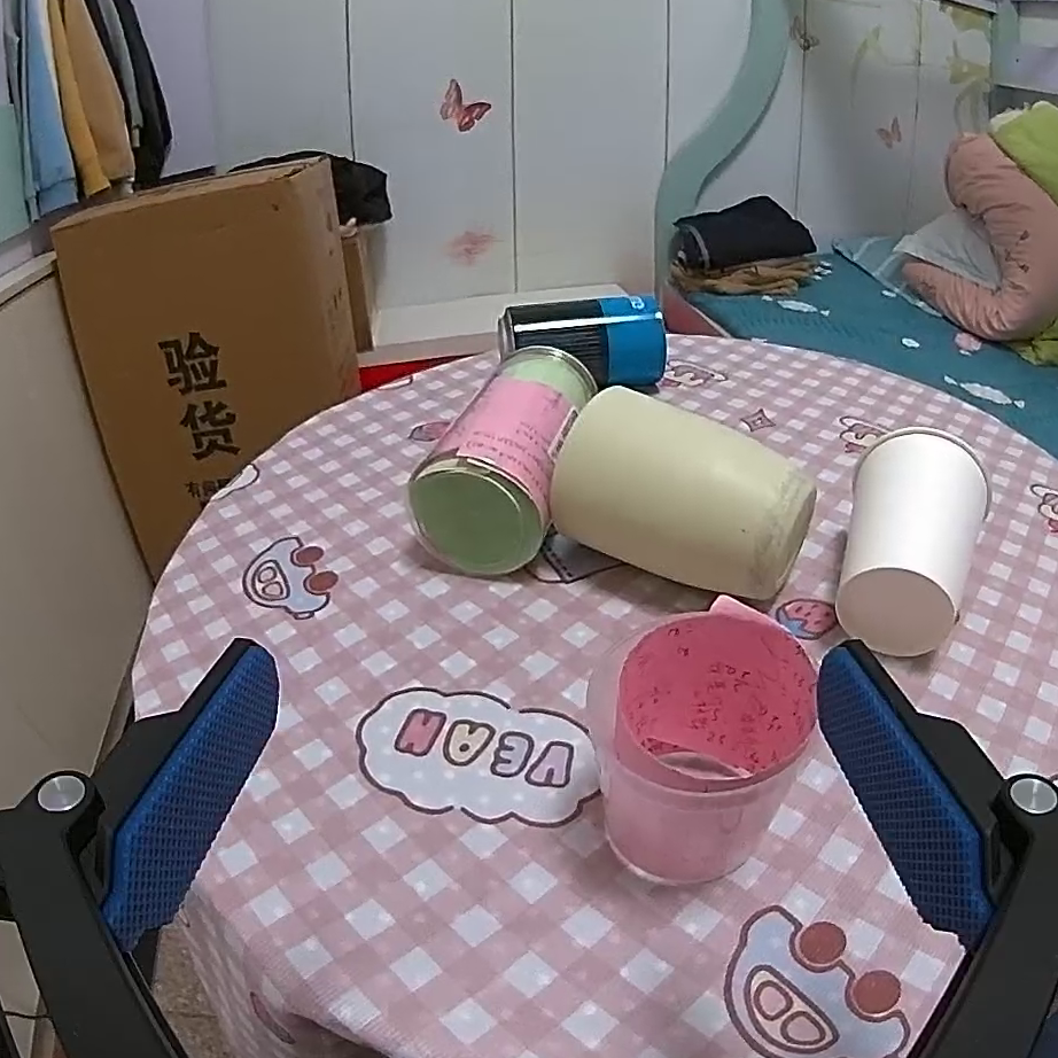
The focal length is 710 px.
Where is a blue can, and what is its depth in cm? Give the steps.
Pixel: (613, 334)
Endpoints: (499, 341), (666, 341)
Apparent size = 666 - 499 = 167 px
Physical size ≈ 11.5 cm
Distance = focal length × physical size / apparent size = 710 × 11.5 / 167 = 48.9 cm
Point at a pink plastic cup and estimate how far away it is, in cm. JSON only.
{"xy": [702, 707], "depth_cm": 22.1}
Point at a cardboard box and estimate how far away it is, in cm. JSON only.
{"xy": [204, 298], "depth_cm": 97.5}
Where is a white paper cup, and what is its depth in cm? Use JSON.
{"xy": [919, 490], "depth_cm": 27.4}
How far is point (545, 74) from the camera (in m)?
1.548
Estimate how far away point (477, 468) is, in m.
0.307
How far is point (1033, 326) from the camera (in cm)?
124.5
